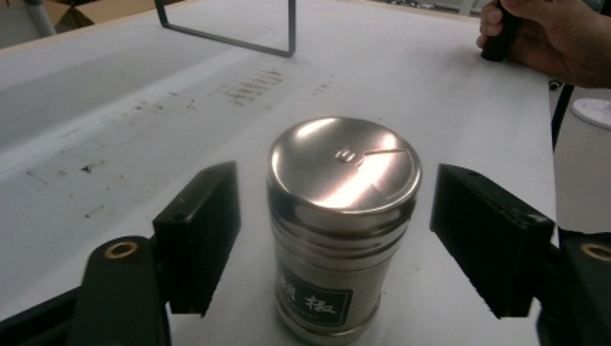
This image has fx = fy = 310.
| distance the surface at (286, 265) to the small steel shaker can located at (343, 216) | 33 millimetres |
| the surface at (242, 78) camera distance | 296 millimetres |
| depth to the small steel shaker can located at (343, 216) | 71 millimetres |
| the surface at (3, 234) distance to camera | 155 millimetres |
| the surface at (391, 35) depth estimate | 405 millimetres |
| farthest of the surface at (382, 227) and the surface at (479, 159) | The surface at (479, 159) |
| range the surface at (3, 234) to the surface at (162, 166) | 81 millimetres |
| nearer item, the surface at (286, 265) vs the surface at (162, 166) | The surface at (286, 265) |
